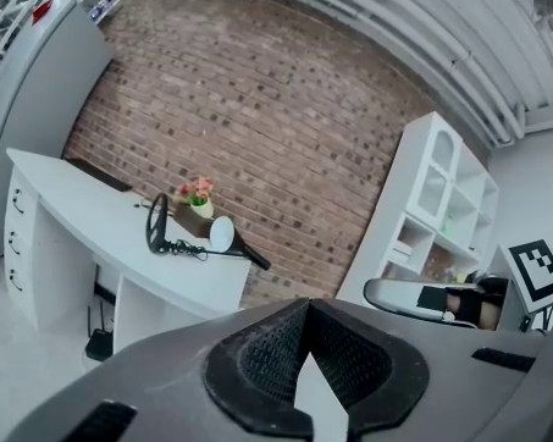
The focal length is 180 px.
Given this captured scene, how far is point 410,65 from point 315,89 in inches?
37.28

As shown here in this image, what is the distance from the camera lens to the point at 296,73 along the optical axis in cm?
95.7

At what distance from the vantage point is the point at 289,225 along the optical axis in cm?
106.8

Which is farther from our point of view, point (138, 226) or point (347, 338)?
point (138, 226)

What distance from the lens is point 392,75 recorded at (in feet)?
3.232

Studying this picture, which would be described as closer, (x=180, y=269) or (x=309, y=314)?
(x=309, y=314)

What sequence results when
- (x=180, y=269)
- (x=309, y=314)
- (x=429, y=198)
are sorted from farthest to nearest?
(x=429, y=198) → (x=180, y=269) → (x=309, y=314)

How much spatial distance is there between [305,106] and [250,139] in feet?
1.290

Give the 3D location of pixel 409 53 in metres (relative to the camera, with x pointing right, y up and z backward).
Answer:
(0.960, 1.275, -0.849)

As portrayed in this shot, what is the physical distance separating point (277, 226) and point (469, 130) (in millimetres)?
2038

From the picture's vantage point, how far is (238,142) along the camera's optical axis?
993 mm

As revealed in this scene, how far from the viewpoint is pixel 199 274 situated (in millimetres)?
539

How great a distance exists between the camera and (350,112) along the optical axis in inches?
39.70

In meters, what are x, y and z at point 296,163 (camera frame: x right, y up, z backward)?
(0.109, 0.335, -1.028)

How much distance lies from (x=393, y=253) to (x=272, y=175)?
0.775m

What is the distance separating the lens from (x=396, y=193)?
88.5 centimetres

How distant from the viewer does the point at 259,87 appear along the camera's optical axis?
37.68 inches

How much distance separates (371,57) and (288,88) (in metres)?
0.738

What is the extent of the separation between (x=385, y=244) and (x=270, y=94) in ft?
3.513

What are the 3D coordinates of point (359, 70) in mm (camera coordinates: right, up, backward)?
(550, 1060, -971)

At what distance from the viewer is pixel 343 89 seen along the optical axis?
3.235 feet

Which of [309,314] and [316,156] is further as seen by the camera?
[316,156]

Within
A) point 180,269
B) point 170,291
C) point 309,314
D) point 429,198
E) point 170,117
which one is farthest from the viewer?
point 170,117
